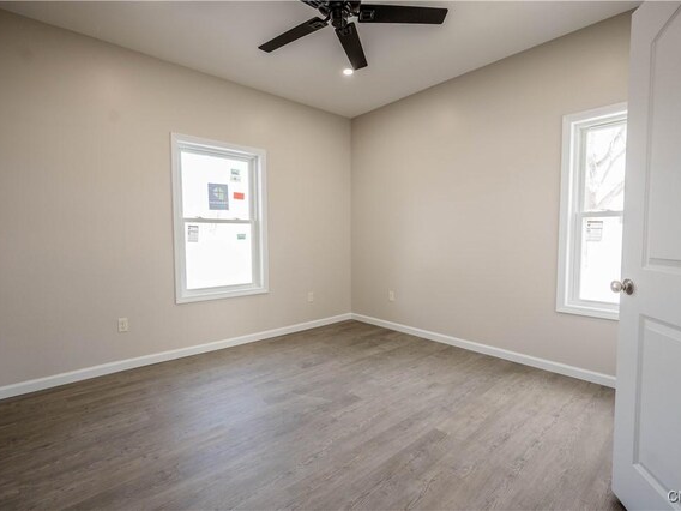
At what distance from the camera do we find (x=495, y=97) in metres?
3.30

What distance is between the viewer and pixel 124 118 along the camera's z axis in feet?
9.69

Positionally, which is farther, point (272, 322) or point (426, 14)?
point (272, 322)

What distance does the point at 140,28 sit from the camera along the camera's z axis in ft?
8.69

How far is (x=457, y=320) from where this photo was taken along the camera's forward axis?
371 centimetres

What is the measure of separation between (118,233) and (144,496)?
221 centimetres

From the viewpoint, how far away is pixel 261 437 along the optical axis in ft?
6.64

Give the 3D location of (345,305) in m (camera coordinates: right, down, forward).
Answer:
(0.07, 0.73, 4.91)

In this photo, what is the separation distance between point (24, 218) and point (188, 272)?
136 centimetres

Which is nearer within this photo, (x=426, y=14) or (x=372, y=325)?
(x=426, y=14)

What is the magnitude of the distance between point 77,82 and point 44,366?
2326 mm

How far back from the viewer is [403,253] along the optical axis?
4.25m

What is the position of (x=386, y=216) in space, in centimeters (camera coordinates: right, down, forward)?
(60, -51, 443)

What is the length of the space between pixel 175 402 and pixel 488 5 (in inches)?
144

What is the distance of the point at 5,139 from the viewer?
244 centimetres

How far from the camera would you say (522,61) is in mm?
3114

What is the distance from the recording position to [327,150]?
4564 millimetres

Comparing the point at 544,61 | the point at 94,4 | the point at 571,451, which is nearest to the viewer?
the point at 571,451

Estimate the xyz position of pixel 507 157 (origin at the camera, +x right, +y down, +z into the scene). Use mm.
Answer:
(1593, -932, 3256)

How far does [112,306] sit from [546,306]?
387 cm

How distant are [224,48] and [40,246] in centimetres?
225

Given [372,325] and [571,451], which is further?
[372,325]

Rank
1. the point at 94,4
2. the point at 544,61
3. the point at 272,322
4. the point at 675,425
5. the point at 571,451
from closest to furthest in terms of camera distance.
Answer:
the point at 675,425 < the point at 571,451 < the point at 94,4 < the point at 544,61 < the point at 272,322
